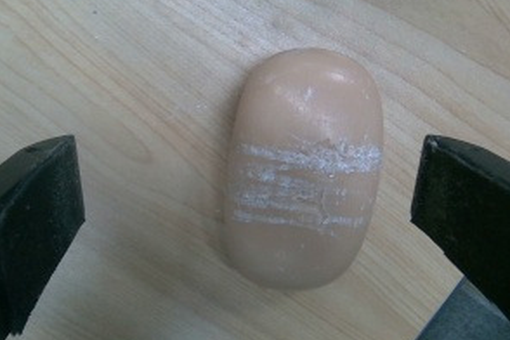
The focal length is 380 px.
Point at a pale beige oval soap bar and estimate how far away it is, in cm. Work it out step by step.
Location: (307, 130)
Opposite edges: (295, 287), (313, 50)
Span in the image = √((313 - 295)² + (287 - 50)²) = 238 px
True span ≈ 8.8 cm
Depth = focal length · true span / span in the image = 380 · 8.8 / 238 = 14.1 cm
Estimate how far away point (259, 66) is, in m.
0.138
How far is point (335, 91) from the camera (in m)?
0.131
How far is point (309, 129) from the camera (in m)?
0.131
